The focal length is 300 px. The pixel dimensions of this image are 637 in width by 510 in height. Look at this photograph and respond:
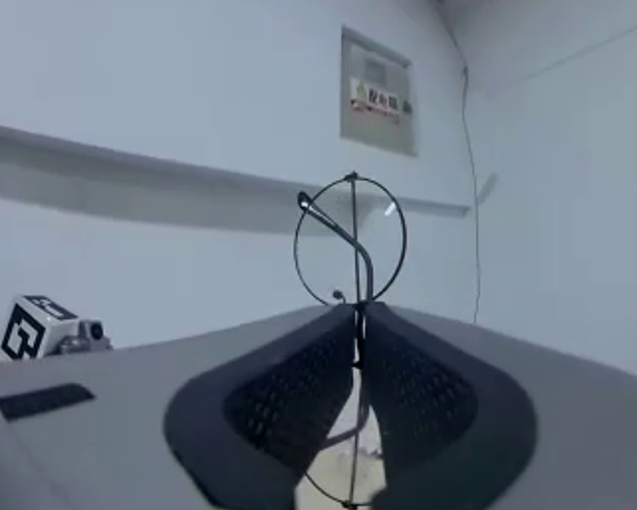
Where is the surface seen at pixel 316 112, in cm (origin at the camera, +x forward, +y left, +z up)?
(101.6, 1.9, 51.8)

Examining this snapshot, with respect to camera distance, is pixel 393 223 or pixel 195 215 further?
pixel 393 223

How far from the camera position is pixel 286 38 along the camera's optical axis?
37.09 inches

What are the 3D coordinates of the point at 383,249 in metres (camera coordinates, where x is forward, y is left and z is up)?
(1.246, -0.270, 0.019)

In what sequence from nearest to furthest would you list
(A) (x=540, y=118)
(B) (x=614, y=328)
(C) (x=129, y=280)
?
(C) (x=129, y=280) → (B) (x=614, y=328) → (A) (x=540, y=118)

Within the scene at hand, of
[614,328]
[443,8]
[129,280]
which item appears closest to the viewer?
[129,280]

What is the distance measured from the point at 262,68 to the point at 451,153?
1.07m

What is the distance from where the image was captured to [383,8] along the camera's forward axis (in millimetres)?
1217

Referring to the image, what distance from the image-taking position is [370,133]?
120.3cm

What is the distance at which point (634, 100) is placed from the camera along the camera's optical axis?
0.76 metres

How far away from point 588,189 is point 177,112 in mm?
1690

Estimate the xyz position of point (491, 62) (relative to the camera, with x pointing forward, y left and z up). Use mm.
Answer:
(1356, -1046, 1123)

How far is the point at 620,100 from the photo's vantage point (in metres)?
0.81

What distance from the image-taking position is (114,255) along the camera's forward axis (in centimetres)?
85.7

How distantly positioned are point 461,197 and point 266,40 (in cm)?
121.5

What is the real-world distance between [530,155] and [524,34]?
29.48 inches

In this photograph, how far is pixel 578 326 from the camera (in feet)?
3.75

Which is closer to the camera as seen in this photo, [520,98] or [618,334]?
[618,334]

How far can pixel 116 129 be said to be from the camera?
2.299 ft

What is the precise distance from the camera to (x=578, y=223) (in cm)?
110.1

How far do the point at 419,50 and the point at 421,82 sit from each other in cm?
23.5

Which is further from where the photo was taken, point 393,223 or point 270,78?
point 393,223

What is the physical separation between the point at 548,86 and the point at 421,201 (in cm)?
95.5
